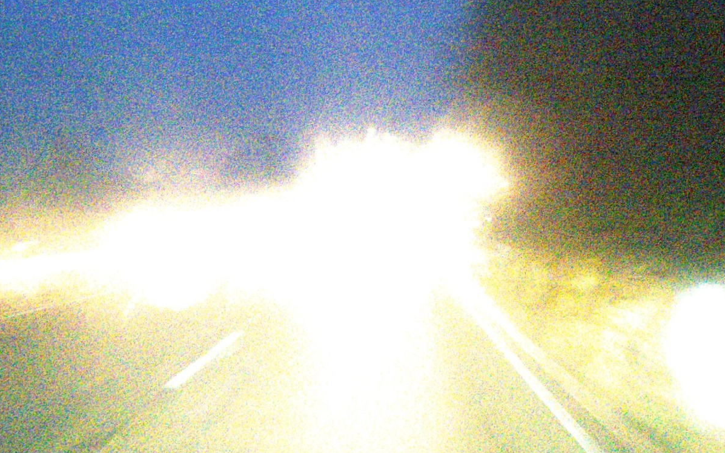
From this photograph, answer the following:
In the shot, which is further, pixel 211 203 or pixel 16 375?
pixel 211 203

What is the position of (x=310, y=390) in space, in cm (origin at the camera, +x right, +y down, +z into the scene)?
(-47, 140, 884)

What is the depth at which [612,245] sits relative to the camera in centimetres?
1626

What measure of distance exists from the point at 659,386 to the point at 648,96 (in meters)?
10.5

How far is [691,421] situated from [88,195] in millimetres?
20260

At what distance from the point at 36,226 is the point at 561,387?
1838 centimetres

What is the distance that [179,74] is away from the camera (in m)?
25.2

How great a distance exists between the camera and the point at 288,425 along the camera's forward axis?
7.29 m

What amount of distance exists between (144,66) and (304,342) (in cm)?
1453

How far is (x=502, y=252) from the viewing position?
27707 mm

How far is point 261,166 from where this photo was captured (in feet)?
174

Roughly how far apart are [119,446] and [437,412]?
8.53ft

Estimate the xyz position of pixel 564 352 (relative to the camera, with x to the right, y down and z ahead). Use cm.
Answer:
(217, 129, 1044)

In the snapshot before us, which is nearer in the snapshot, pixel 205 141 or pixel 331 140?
pixel 205 141

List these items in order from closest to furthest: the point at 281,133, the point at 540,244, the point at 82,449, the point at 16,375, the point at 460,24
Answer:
the point at 82,449, the point at 16,375, the point at 540,244, the point at 460,24, the point at 281,133

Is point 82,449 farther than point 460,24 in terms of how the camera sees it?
No

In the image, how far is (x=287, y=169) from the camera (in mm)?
52897

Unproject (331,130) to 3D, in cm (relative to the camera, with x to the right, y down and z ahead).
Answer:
(-166, -495, 5304)

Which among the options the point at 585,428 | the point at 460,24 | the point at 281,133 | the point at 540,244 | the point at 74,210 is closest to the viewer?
the point at 585,428

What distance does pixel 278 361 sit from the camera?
10544 millimetres

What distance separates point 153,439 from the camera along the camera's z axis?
683 centimetres

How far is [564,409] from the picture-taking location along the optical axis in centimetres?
812

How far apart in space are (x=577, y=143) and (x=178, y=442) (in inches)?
630
